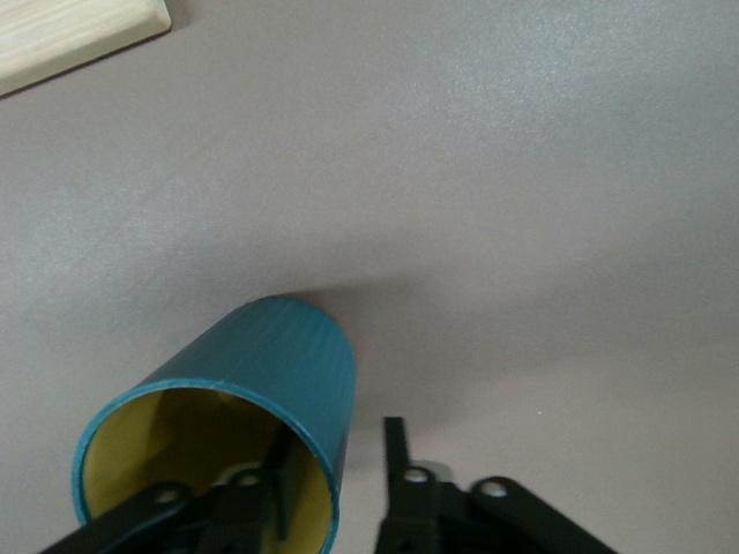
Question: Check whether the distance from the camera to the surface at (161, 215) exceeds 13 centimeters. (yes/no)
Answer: Yes

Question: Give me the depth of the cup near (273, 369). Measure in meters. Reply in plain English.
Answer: From where the picture was taken, the cup near (273, 369) is about 0.142 meters away.

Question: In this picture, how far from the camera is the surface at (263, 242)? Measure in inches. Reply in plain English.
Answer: The surface at (263, 242) appears at a camera distance of 8.2 inches.

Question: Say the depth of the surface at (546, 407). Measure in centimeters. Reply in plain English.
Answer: In this image, the depth of the surface at (546, 407) is roughly 22.2 centimeters.

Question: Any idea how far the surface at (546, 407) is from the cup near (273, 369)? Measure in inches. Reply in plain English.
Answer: The 3D distance between the surface at (546, 407) and the cup near (273, 369) comes to 5.8 inches.

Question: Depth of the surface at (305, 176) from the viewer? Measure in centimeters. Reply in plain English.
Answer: The surface at (305, 176) has a depth from the camera of 20.1 centimeters.

